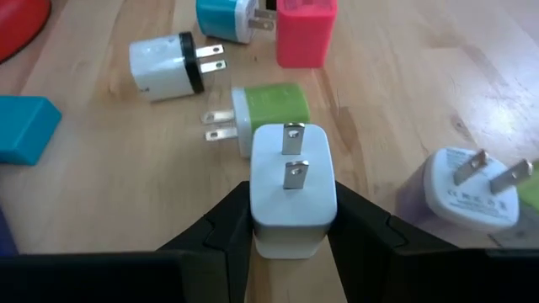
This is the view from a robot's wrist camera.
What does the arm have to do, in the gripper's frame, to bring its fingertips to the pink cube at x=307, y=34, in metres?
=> right 0.012; up 0.062; forward 0.077
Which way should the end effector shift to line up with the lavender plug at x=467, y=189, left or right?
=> right
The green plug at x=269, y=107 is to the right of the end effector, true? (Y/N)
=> N.
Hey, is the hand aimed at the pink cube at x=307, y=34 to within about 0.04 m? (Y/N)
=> N.
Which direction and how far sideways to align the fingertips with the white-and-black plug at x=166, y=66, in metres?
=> left 0.065
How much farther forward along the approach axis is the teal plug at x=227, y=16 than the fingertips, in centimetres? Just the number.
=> 9.6
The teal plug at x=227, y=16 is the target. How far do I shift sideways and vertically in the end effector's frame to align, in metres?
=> left 0.037; up 0.074
